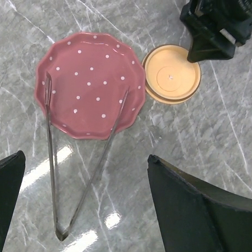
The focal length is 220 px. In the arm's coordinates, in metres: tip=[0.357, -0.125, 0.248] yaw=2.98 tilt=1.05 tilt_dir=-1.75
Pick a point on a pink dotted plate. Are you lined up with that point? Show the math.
Pink dotted plate: at (90, 82)
Where the gripper would land if lowered straight down: (87, 164)
Error right in the image ≈ 0.003 m
Error up in the image ≈ 0.146 m
Image right, in the arm's axes = (cos(yaw), sin(yaw)) = (cos(2.98), sin(2.98)) = (-0.987, 0.161)
Image up, in the arm's axes = (-sin(yaw), cos(yaw)) = (-0.161, -0.987)
Move = error right × image right + error up × image up = 0.003 × (-0.987, 0.161) + 0.146 × (-0.161, -0.987) = (-0.026, -0.144) m
Target = tip + move = (0.357, -0.125) + (-0.026, -0.144) = (0.331, -0.269) m
Length of the move = √((-0.026)² + (-0.144)²) = 0.146 m
Lined up (within 0.02 m)? 0.146 ≥ 0.02, so no
